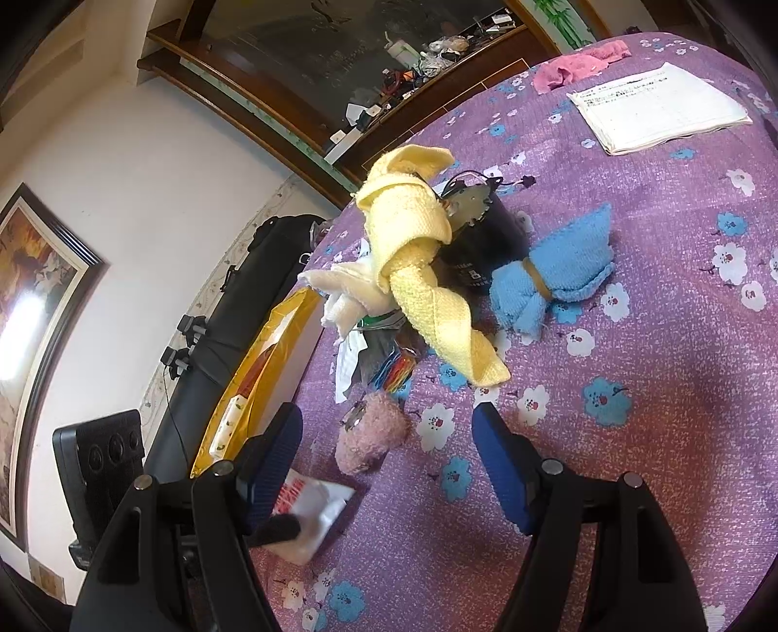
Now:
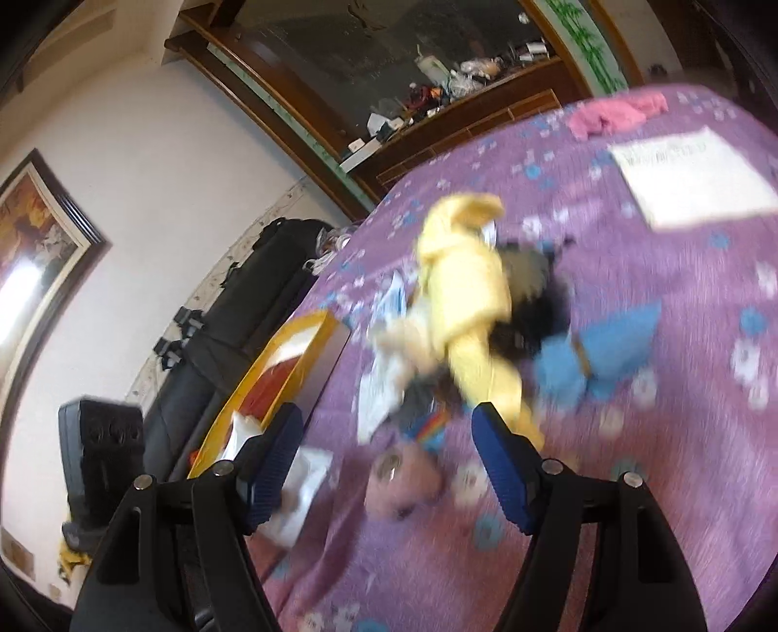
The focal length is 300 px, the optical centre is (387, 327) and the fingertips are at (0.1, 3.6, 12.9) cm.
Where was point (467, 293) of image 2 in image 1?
[398, 223]
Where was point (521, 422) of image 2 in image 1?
[475, 351]
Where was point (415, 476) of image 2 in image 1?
[379, 422]
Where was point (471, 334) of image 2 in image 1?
[408, 262]
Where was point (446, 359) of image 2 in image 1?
[391, 293]
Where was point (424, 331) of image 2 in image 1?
[367, 270]
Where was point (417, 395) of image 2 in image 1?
[381, 344]
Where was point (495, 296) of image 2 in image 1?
[426, 222]
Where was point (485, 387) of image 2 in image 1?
[429, 314]
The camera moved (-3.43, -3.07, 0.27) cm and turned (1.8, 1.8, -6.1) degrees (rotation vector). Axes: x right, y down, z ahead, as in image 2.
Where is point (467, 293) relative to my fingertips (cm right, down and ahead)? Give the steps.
In image 1: (398, 223)
Lens distortion: small
Without the rotation = (398, 223) rotated by (-1.8, -1.8, 6.1) degrees = (399, 235)
Shift in x = 399 - 467 = -68 px
Pixels from centre = 399 - 387 = 12 px
Depth = (focal length × move right - pixels from centre × move ahead) / shift = (300 × (-3.43) - 12 × 0.27) / (-68) = (-1029 - 3.24) / (-68) = -1032.24 / (-68) = 15.2 cm
Right of the camera = (x - centre x) × depth / focal length = (467 - 387) × 15.2 / 300 = 4.1 cm
Down from the camera = (y - centre y) × depth / focal length = (293 - 327) × 15.2 / 300 = -1.7 cm
From the fingertips = (right, down, depth) - fingertips = (4.1, -1.7, 15.2) - (0.1, 3.6, 12.9) = (4.0, -5.3, 2.3) cm
Between the fingers? no
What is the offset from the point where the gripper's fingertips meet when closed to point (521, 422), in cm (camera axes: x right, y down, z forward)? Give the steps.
In image 1: (475, 351)
Lens distortion: too large to triangulate
Estimated depth ≈ 14.3 cm
Right of the camera ≈ 7.2 cm
Down from the camera ≈ 5.1 cm
From the fingertips = (right, down, depth) - fingertips = (7.2, 5.1, 14.3) - (0.1, 3.6, 12.9) = (7.1, 1.5, 1.4) cm
Between the fingers? no
